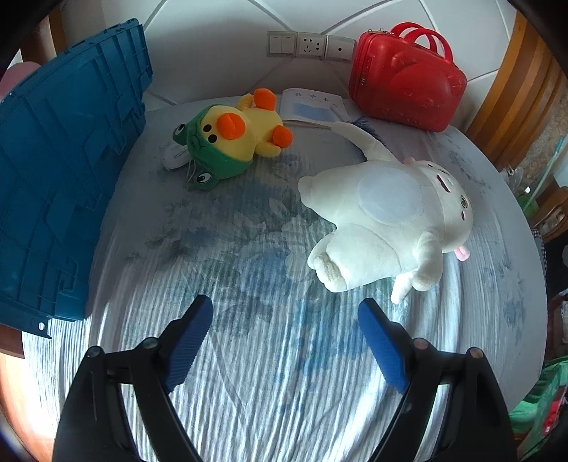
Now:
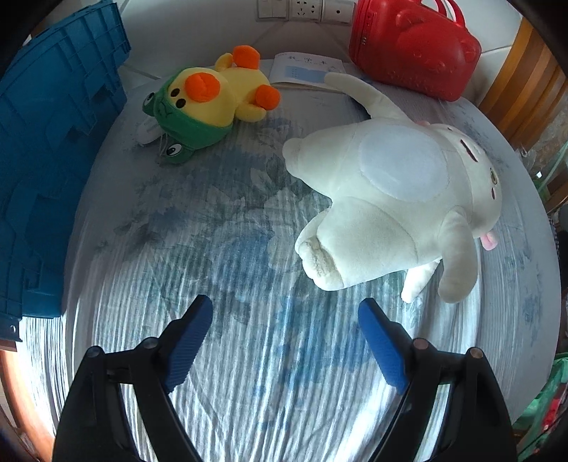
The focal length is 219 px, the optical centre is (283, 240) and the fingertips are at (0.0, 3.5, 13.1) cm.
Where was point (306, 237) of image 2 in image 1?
[317, 253]
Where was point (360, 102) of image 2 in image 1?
[359, 146]
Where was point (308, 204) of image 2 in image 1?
[316, 228]
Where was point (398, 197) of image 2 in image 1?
[385, 223]
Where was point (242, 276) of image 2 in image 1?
[266, 284]
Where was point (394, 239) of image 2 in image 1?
[383, 253]
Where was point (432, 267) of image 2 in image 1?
[413, 274]
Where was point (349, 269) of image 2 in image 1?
[350, 275]
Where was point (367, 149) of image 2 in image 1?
[364, 187]
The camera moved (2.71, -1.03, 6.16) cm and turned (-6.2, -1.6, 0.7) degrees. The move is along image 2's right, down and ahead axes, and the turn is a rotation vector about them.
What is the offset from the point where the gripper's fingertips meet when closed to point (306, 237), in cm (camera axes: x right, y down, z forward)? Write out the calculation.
Match in image 1: (317, 253)
Lens distortion: small
Without the rotation = (317, 253) rotated by (6.2, 1.6, -0.7) degrees = (323, 229)
Parallax in x = 323 − 306 = 17 px
Pixels from centre = 323 − 283 = 40 px
Depth = (focal length × move right − pixels from centre × move ahead) / parallax = (219 × 2.71 − 40 × 6.16) / 17 = (593.49 − 246.4) / 17 = 347.09 / 17 = 20.4 cm
Right of the camera = (x − centre x) × depth / focal length = (306 − 283) × 20.4 / 219 = 2.1 cm
Down from the camera = (y − centre y) × depth / focal length = (237 − 240) × 20.4 / 219 = -0.3 cm
Offset = (right, down, depth) − fingertips = (2.1, -0.3, 20.4) − (0.0, 3.5, 13.1) = (2.1, -3.8, 7.3) cm
Is that point where the fingertips would close? no
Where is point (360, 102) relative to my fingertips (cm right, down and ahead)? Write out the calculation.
Match in image 1: (359, 146)
Lens distortion: too large to triangulate
Depth by eye ≈ 19.4 cm
Right of the camera ≈ 8.5 cm
Down from the camera ≈ -15.2 cm
Offset = (right, down, depth) − fingertips = (8.5, -15.2, 19.4) − (0.0, 3.5, 13.1) = (8.5, -18.7, 6.3) cm
Is that point where the fingertips would close? no
